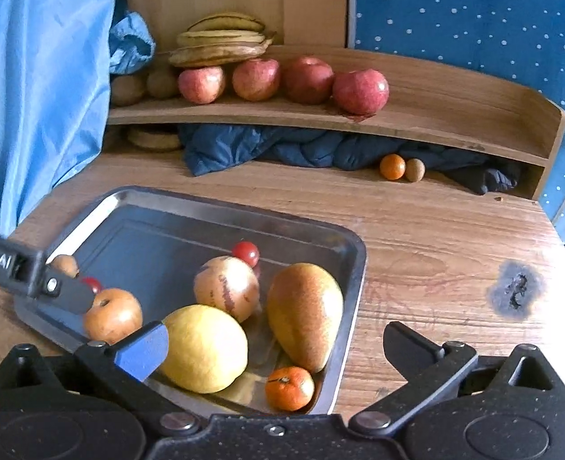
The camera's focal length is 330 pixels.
Going straight from the metal tray @ (201, 205) to the striped pale fruit @ (227, 287) covers 14.2 cm.
The pear @ (303, 312) appears at a camera distance of 20.8 cm.
Measured from the camera, the metal tray @ (201, 205) is 34.8 cm away.
The depth of the dark blue cloth @ (272, 147) is 43.2 cm.
When the spot at pixel (278, 7) and the yellow round fruit @ (205, 347) are compared by camera distance, the farther is the spot at pixel (278, 7).
The camera sees the striped pale fruit @ (227, 287) at a depth of 23.3 cm.
Relative to the camera, the orange apple-like fruit @ (112, 314) sits at a depth of 21.1 cm.
The mandarin @ (288, 387) lies at roughly 18.8 cm from the camera.
